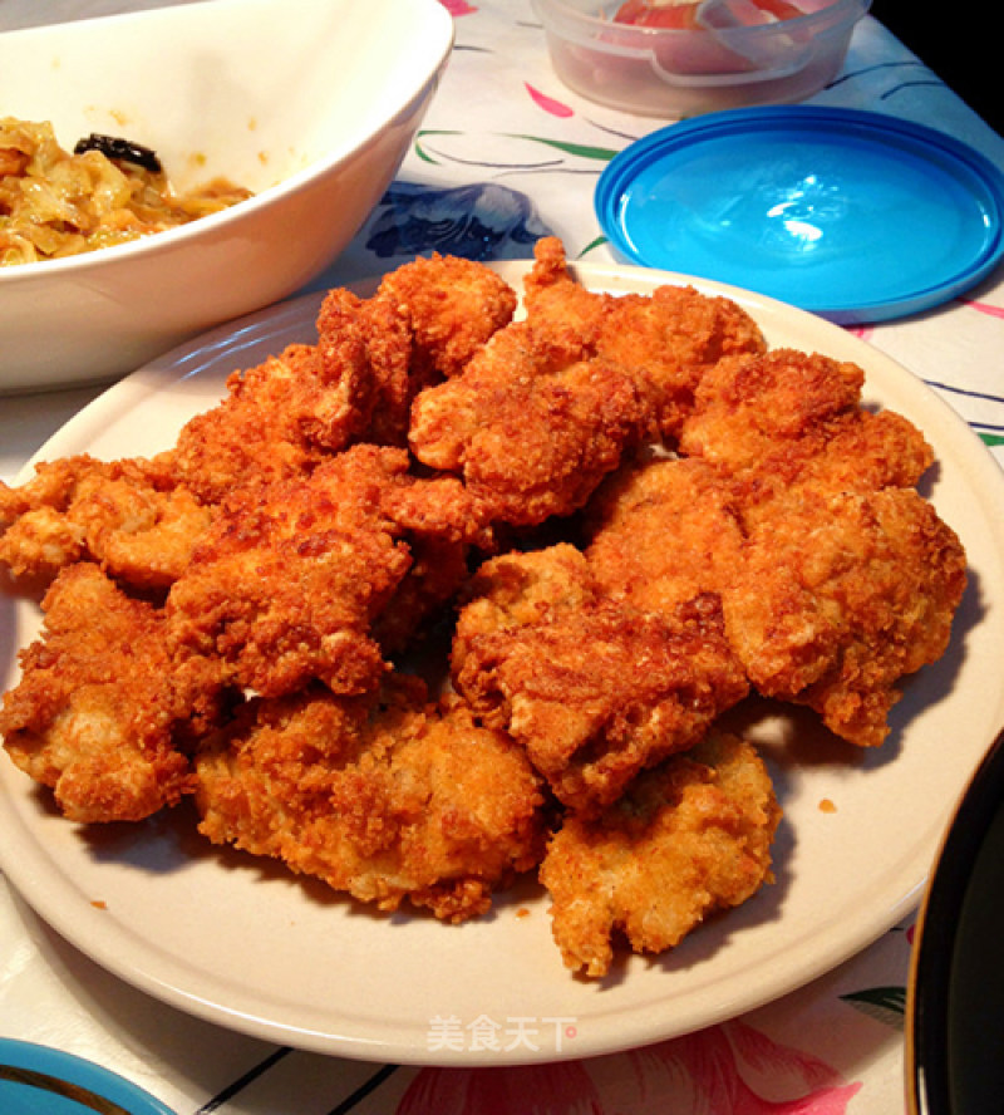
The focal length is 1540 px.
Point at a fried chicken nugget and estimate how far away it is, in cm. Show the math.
Pixel: (377, 796)
Edges: (196, 761), (542, 831)
Apparent size = √((542 - 196)² + (831 - 761)²) = 353 px
Physical size ≈ 8.0 cm
Depth = focal length × physical size / apparent size = 1540 × 8.0 / 353 = 34.9 cm
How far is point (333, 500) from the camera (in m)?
0.38
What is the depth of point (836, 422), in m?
0.42
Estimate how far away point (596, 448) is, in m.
0.40
